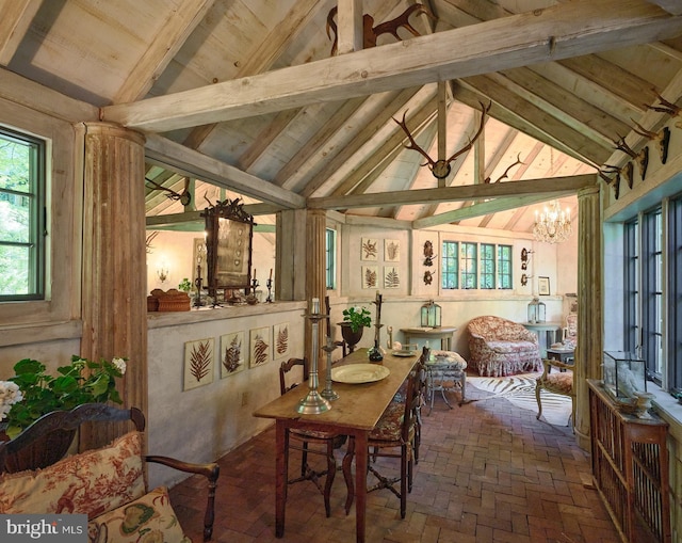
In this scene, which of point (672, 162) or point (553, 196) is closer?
point (672, 162)

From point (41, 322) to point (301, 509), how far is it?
219cm

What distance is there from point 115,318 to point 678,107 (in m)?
3.67

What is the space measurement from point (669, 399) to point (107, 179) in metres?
4.16

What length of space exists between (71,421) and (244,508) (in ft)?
5.27

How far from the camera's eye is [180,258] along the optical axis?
30.5 feet

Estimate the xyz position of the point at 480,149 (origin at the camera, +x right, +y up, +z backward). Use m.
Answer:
(1.97, 1.72, -5.28)

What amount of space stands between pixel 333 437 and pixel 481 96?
448 cm

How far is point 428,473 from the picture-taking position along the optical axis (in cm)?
335

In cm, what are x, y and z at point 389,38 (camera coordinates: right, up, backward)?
(55, 264, -422)

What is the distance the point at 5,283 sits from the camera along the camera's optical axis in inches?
85.7

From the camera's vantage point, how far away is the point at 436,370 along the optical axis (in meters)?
5.18

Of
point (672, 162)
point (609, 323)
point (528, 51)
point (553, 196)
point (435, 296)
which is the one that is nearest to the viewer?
point (528, 51)

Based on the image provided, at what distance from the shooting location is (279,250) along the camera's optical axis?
5.50 meters

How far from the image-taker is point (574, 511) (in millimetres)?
2807

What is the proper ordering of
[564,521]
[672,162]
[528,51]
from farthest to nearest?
[564,521]
[672,162]
[528,51]

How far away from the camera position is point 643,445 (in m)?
2.52

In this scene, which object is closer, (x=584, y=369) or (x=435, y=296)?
(x=584, y=369)

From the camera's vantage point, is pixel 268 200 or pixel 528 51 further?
pixel 268 200

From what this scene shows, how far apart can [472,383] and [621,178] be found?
13.8 ft

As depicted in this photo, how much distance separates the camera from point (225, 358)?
148 inches

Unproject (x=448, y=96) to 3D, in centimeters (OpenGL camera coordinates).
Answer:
(145, 236, -502)

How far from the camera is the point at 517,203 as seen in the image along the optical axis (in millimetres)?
5785
